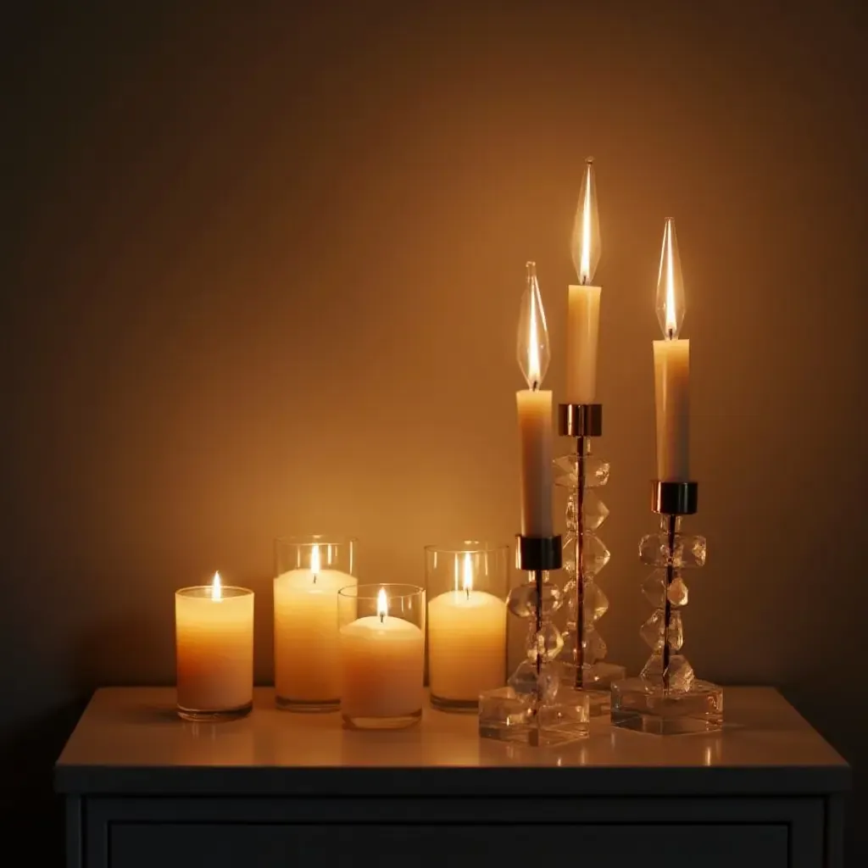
Q1. Give the 3D distance separating the white wax candle located at (673, 408) and the crystal bead located at (680, 551). No need to be exact.
A1. about 0.1 metres

Q2. need distance the crystal candlestick holder located at (586, 557) to the glass candle holder located at (309, 619)
No need to be exact.
A2. about 0.2 metres

Q3. How far would I have to move to get from the spot at pixel (728, 659) to the spot at pixel (71, 386) in a straight line? No need to be exact.
A3. about 0.6 metres

Q4. Need depth of the crystal bead located at (680, 551) from the camera. No need to be exact.
A4. about 1.3 metres

Q5. What distance separates the white wax candle located at (673, 408) from the camera? No need to be exact.
A5. about 1.3 metres

Q6. please estimate depth for the crystal candlestick holder located at (586, 557)
No need to be exact.
A6. about 1.4 metres

